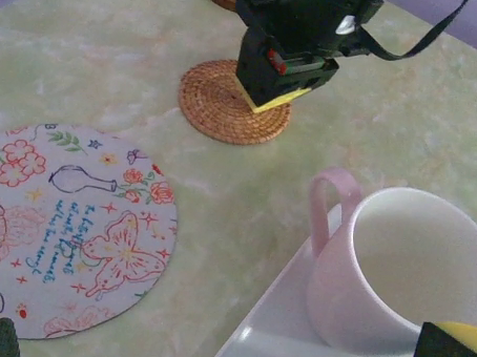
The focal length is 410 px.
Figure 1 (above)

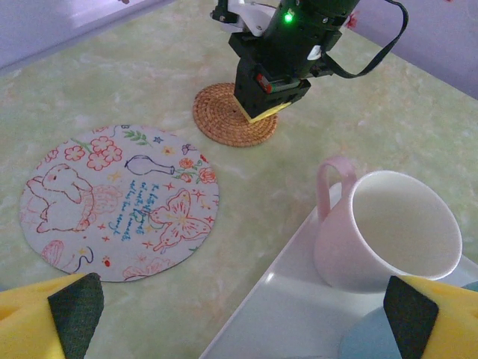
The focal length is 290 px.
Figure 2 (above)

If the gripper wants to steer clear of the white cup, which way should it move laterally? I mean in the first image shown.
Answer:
left
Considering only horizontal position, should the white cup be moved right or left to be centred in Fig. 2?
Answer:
left
